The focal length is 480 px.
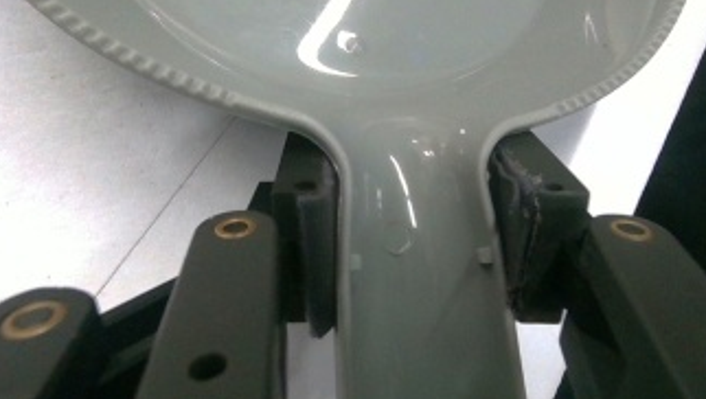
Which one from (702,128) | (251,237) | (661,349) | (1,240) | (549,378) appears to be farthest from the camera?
(702,128)

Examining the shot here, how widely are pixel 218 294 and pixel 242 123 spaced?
57 millimetres

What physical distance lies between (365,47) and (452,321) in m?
0.065

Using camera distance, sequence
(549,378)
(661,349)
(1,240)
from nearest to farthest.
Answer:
(661,349) < (1,240) < (549,378)

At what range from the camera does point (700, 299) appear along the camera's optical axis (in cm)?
6.2

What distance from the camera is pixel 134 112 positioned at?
0.359 ft

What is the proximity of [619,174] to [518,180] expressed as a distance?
0.073 m

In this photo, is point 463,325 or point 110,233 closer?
point 463,325

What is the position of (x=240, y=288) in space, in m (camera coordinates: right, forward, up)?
(-0.015, 0.066, -0.012)

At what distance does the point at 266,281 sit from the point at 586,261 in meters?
0.051

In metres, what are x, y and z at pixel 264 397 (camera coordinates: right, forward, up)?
(-0.009, 0.050, -0.021)

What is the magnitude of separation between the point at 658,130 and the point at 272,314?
0.459 feet

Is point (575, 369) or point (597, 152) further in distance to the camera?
point (597, 152)

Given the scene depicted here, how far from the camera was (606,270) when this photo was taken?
0.228 ft

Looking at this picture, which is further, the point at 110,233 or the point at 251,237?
the point at 110,233

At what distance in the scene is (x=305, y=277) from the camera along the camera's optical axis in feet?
0.276

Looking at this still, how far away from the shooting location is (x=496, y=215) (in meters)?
0.091

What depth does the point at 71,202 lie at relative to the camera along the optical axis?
0.103 meters

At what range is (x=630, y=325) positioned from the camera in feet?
0.200

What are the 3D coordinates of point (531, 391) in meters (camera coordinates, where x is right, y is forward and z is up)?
(0.047, 0.121, -0.050)

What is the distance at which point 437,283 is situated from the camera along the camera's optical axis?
8.5 cm

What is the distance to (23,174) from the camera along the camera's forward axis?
102mm

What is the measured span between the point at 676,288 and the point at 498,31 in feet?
0.259
